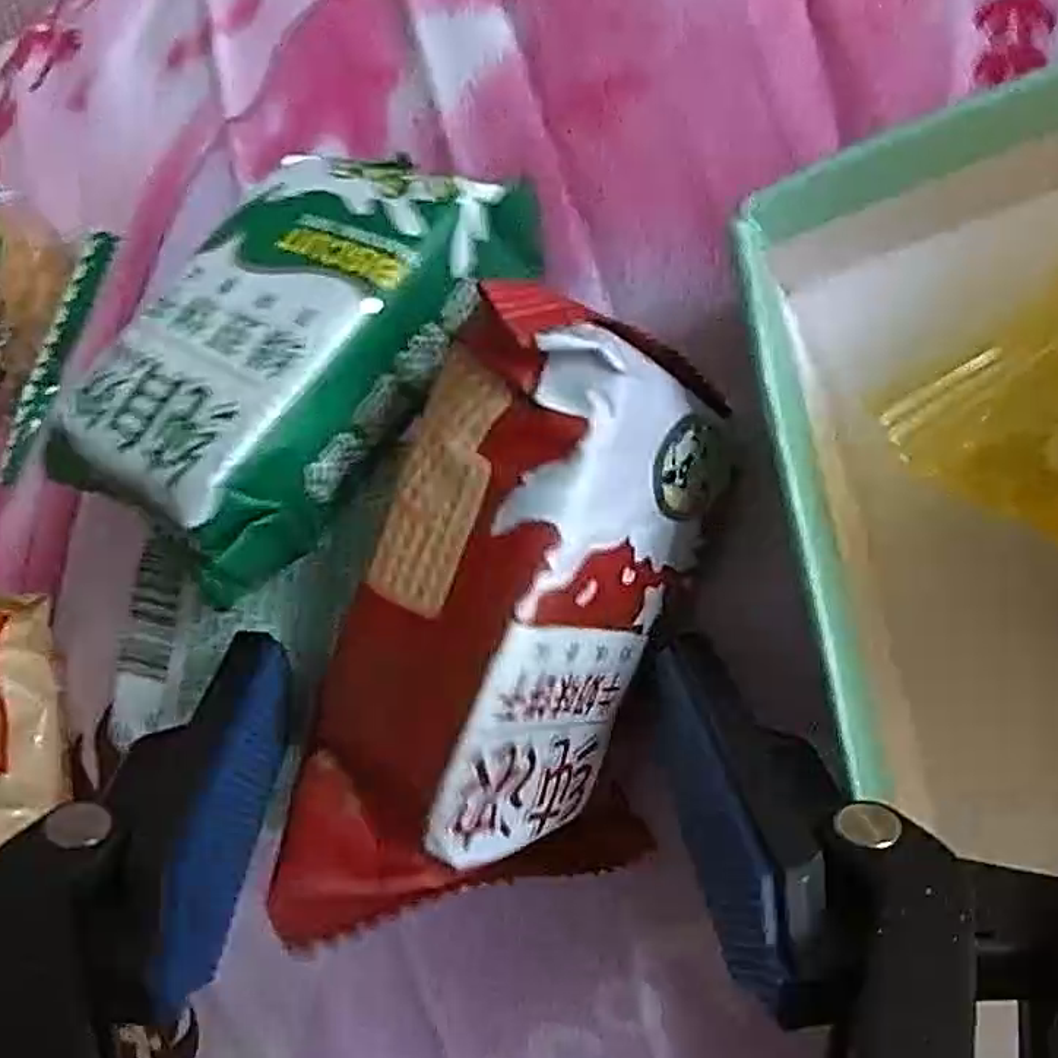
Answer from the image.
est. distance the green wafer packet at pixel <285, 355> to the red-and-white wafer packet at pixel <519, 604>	0.045 m
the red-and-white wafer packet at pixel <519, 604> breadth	0.036 m
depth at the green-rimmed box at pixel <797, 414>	0.102 m
